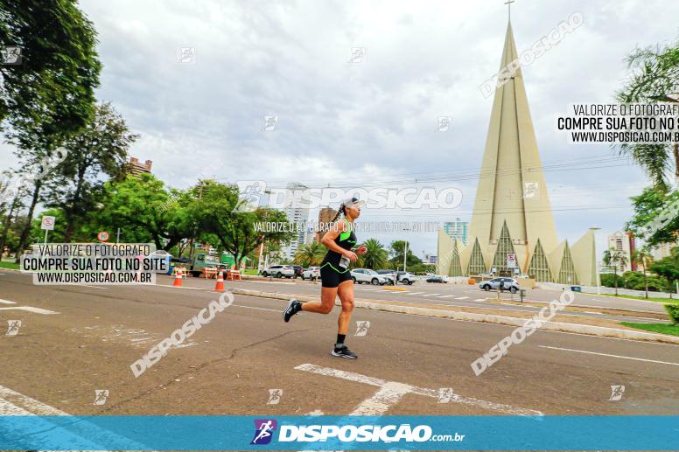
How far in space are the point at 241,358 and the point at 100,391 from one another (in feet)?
5.00

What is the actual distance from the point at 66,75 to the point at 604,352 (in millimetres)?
20966

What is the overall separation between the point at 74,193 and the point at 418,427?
3414 cm

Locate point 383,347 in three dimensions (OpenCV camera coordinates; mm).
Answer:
(695, 1880, 5554)

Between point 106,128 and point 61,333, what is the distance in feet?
98.7

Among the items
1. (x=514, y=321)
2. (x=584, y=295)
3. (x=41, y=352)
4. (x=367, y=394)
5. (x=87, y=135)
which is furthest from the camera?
(x=584, y=295)

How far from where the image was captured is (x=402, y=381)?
3.81 metres

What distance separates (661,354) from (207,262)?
29.5m

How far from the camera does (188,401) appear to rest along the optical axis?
122 inches

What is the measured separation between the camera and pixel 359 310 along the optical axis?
434 inches

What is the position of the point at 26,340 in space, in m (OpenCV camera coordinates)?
(-4.15, 1.52, 5.01)

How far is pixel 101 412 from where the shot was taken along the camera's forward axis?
2.86 meters

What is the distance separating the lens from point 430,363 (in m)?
4.68

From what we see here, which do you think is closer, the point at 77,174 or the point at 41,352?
the point at 41,352

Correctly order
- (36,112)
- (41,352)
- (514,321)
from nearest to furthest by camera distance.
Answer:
(41,352) → (514,321) → (36,112)

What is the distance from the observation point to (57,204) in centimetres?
2912

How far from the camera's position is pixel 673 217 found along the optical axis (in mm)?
18052

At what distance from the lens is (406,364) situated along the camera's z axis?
4.57m

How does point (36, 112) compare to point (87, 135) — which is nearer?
point (36, 112)

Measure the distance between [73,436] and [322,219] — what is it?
26617 mm

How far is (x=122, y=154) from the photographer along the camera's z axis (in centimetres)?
3035

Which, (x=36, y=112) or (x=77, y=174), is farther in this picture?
(x=77, y=174)

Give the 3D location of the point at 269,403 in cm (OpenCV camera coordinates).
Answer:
(-59, 149, 308)
